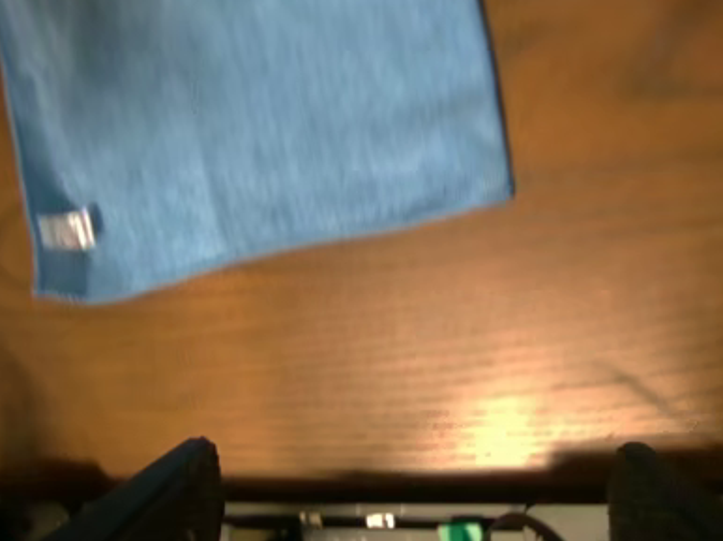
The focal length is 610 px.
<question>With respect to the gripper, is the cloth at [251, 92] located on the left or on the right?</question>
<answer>left</answer>
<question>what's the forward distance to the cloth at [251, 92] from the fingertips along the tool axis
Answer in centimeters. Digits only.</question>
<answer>25.1</answer>
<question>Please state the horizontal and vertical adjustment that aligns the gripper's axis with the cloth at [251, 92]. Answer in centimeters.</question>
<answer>left by 8.4; up by 2.2</answer>
